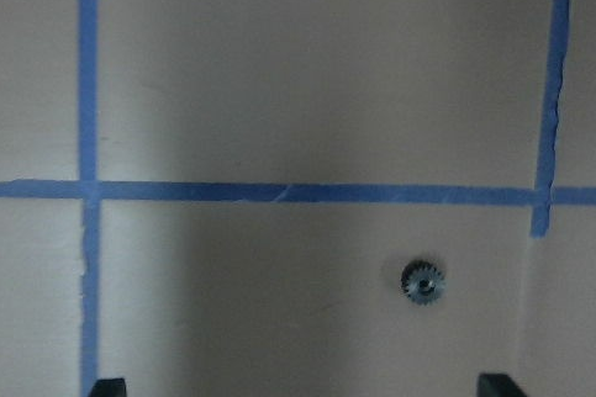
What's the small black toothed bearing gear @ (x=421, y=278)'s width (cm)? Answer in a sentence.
A grasp on the small black toothed bearing gear @ (x=421, y=278) requires a jaw opening of about 2.4cm.
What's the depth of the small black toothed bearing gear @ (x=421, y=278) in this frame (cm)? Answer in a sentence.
From the viewpoint of this photo, the small black toothed bearing gear @ (x=421, y=278) is 31.0cm away.
